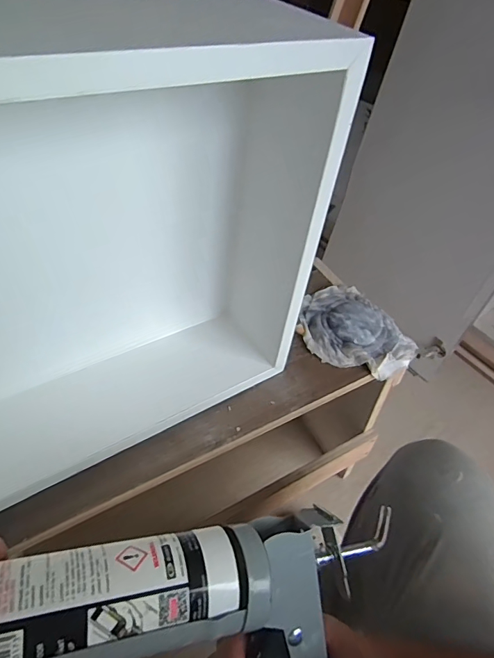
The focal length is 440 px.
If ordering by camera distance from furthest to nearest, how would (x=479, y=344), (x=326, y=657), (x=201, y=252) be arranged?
(x=479, y=344), (x=201, y=252), (x=326, y=657)

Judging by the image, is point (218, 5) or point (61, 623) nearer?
point (61, 623)

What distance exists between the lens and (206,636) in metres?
0.212

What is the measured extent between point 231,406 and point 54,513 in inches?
9.26

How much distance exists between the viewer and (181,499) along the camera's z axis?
95.0cm

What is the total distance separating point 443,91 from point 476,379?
724 millimetres

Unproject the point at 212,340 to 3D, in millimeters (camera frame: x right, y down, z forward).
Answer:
(-46, 15, 586)

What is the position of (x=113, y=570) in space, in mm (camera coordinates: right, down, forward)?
(-63, 113, 205)

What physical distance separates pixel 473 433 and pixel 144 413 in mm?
888

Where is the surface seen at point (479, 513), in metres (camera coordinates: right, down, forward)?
(0.241, 0.192, 0.451)

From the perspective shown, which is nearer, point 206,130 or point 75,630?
point 75,630

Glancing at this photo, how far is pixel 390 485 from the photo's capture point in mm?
518

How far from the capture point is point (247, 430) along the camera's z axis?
1.820 ft

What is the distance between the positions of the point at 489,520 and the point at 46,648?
434 millimetres

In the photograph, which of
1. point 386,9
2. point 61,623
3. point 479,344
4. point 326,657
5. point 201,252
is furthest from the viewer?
point 479,344

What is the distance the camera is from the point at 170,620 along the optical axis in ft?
0.671

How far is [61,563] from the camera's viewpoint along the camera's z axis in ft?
0.663

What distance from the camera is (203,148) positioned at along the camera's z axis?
48.1cm

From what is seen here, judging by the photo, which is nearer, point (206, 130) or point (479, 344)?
point (206, 130)

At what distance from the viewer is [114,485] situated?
1.610 ft

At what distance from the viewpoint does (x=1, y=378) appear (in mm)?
460

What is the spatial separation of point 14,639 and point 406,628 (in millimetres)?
380

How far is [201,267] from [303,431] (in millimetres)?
600
